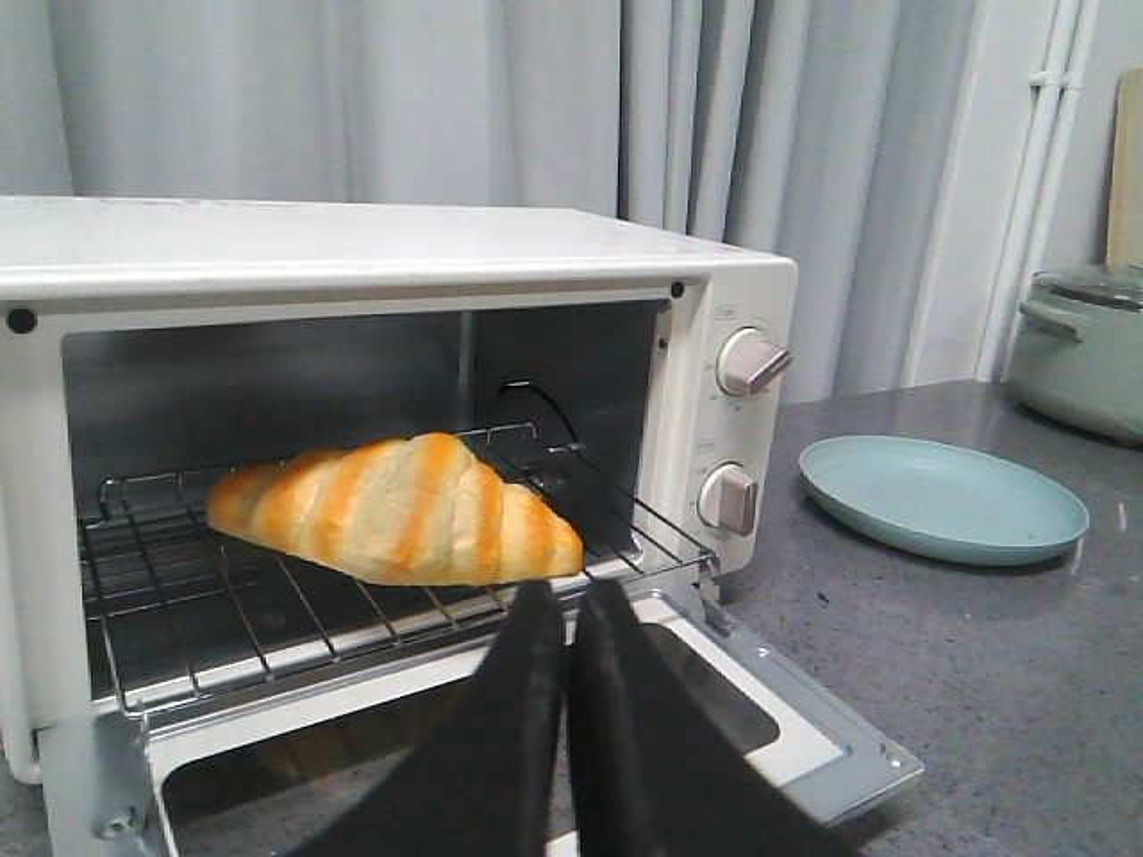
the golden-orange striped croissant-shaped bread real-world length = 6 in
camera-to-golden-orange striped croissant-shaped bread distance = 14 in
